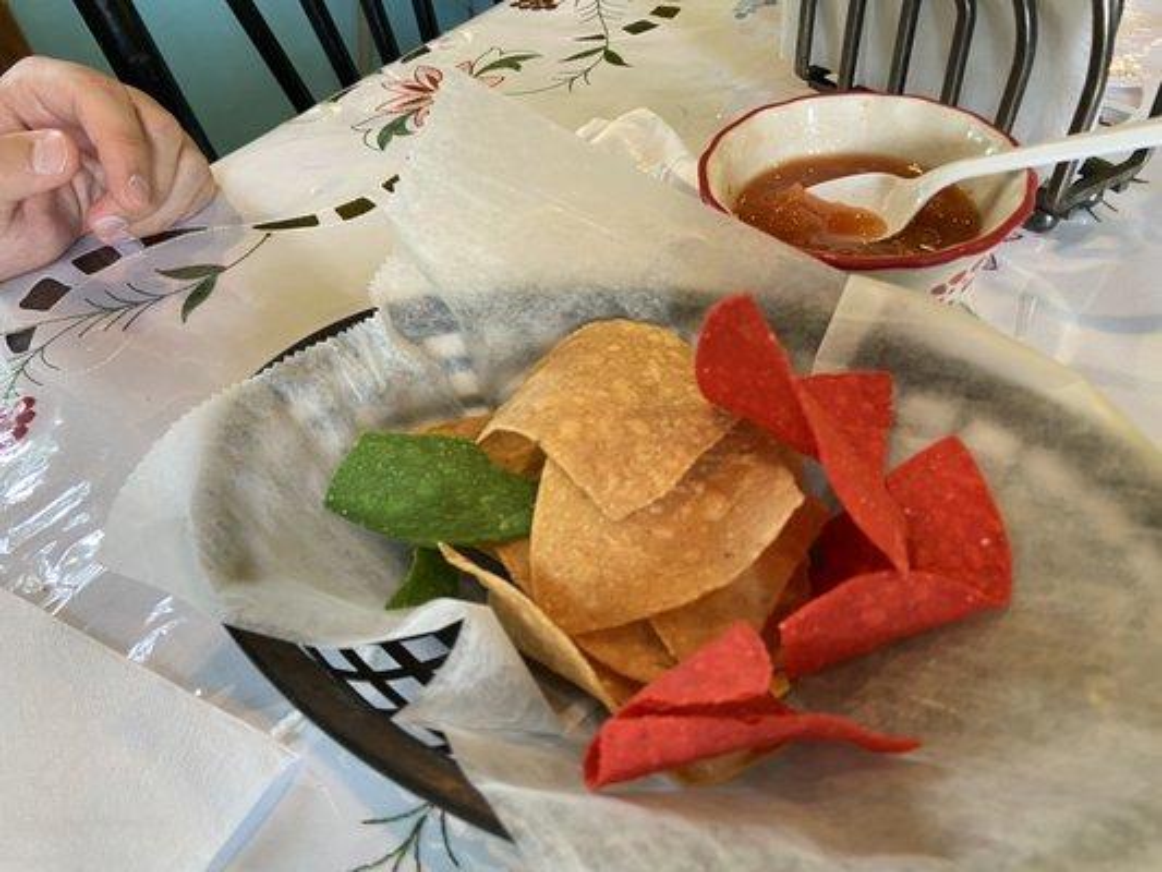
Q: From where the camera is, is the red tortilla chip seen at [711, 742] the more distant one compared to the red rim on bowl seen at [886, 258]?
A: No
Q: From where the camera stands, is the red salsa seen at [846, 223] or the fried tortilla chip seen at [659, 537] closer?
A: fried tortilla chip
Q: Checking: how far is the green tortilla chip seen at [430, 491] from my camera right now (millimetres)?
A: 470
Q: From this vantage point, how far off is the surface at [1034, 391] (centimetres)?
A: 46.1
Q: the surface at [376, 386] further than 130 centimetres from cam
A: No
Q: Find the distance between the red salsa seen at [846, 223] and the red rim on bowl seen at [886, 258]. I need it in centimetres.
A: 4.8
